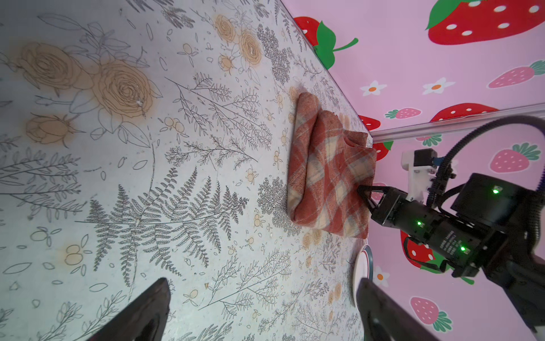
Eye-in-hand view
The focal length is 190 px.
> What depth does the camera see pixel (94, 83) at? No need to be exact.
144 mm
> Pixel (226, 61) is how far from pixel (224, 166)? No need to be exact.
120 mm
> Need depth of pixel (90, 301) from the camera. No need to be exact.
141 mm
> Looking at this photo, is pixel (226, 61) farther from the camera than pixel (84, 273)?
yes
